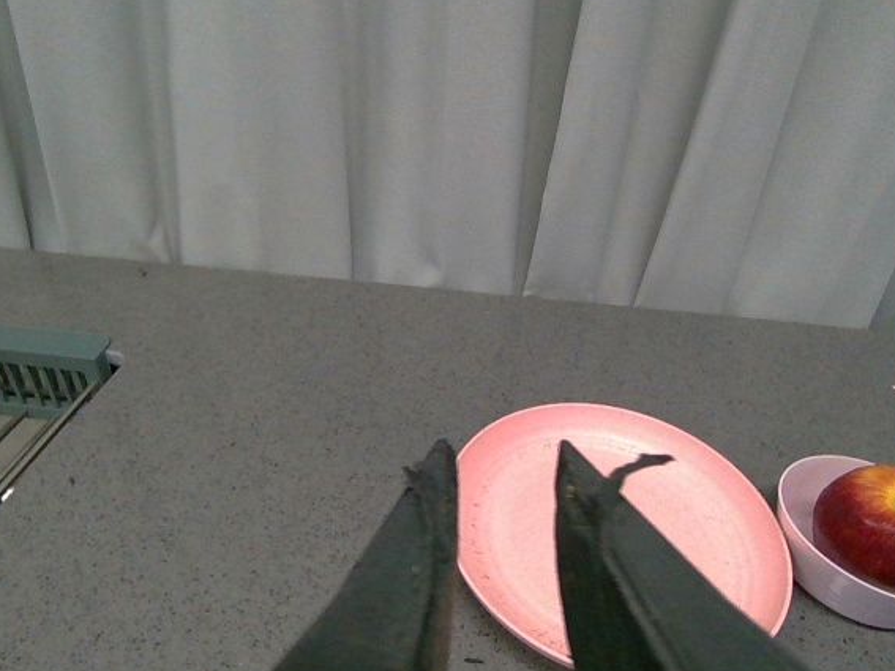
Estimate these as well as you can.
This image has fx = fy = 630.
- What distance separates the bowl at (826,562) from the camera, in centimetres?
- 38.2cm.
- What is the distance that the fingertips are from the plate at (676,501), in centimetres?
- 41.7cm from the fingertips.
- Along the direction of approach, how far does the apple at (881,524) lie ahead of the tips, in centimetres?
- About 19.5cm.
- what's the side-to-side gap from the fingers to the apple at (881,524)
[centimetres]
- From here, 26.1cm to the right.
- Which horizontal and vertical shift centers the end effector on the bowl at (826,562), in centimetres?
- Move 22.8cm to the right and 24.0cm down to align with the bowl at (826,562).
- How big a vertical shift, in the tool frame, aims the gripper at the apple at (881,524), in centimetres?
- 21.9cm down relative to the gripper axis.
